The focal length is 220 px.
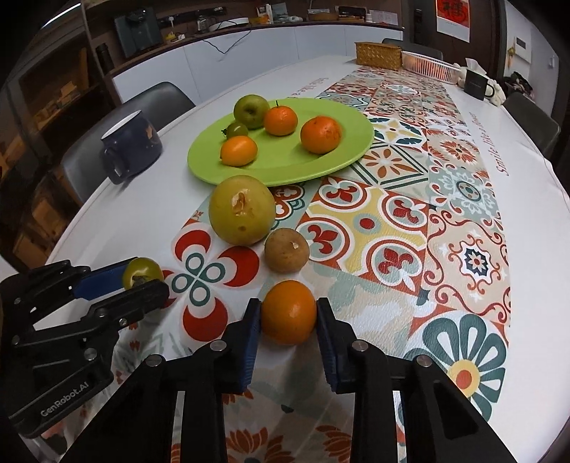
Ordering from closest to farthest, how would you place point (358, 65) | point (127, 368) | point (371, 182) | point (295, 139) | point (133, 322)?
point (133, 322), point (127, 368), point (371, 182), point (295, 139), point (358, 65)

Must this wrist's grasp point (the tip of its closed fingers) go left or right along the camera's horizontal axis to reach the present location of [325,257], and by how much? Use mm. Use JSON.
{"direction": "right", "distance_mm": 24}

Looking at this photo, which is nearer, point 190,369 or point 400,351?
point 190,369

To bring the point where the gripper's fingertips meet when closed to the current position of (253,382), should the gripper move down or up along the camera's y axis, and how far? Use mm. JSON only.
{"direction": "down", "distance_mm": 44}

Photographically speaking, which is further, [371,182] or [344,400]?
[371,182]

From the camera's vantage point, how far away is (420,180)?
18.4 cm

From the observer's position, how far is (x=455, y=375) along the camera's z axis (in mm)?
89

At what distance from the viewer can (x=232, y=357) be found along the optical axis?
0.07m

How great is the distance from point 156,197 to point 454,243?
0.31 m

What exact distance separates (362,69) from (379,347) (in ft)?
2.56

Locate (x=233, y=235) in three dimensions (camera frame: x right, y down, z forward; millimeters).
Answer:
(-36, -7, 142)

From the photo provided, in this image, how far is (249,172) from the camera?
0.20 m

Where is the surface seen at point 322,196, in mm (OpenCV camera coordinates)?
(29, -42, 185)

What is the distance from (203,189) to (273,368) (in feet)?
0.61

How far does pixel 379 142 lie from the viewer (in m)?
0.23

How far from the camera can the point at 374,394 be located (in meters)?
0.05

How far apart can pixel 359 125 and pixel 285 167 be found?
0.364ft

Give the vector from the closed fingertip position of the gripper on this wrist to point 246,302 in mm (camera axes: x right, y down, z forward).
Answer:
(-28, 1, 10)

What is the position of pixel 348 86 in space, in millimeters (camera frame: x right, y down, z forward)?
(135, -357, 385)

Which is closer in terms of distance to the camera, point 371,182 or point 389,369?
point 389,369

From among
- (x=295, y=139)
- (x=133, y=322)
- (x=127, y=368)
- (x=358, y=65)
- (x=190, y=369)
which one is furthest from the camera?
(x=358, y=65)

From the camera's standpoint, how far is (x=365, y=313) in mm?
124

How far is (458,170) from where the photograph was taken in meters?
0.19

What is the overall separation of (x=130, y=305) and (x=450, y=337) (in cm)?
19.2

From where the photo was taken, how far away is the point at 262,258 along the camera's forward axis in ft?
0.52

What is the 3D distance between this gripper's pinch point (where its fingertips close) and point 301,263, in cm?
2.7

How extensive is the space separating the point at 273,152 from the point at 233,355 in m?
0.21
